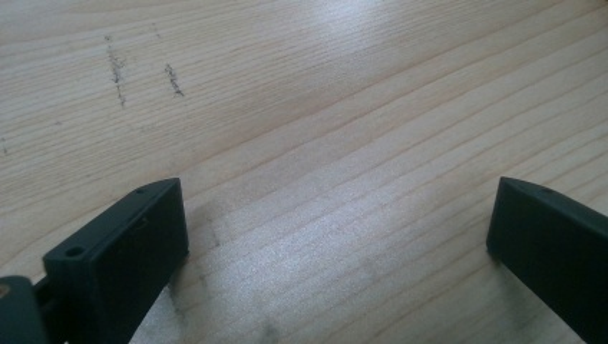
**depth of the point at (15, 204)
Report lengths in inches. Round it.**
Approx. 4 in.

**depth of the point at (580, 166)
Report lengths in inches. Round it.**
Approx. 5 in.

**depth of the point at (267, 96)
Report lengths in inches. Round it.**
Approx. 5 in.

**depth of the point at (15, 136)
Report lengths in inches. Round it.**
Approx. 5 in.

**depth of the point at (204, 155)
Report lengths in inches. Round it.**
Approx. 5 in.

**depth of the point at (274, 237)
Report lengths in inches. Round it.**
Approx. 4 in.

